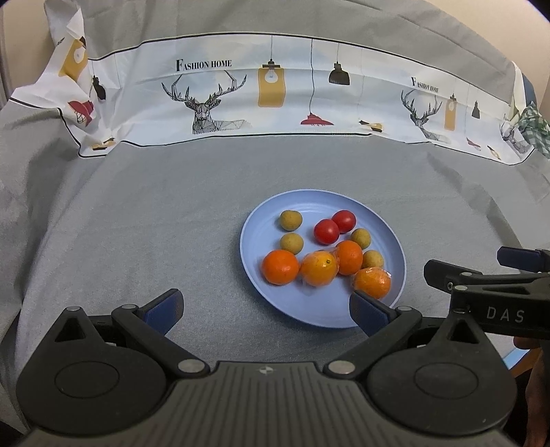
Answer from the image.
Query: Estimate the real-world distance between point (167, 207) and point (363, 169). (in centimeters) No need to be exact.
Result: 35
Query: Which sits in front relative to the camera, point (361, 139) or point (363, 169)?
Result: point (363, 169)
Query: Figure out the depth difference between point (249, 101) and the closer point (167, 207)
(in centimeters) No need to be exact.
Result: 19
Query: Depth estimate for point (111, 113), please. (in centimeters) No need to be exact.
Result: 48
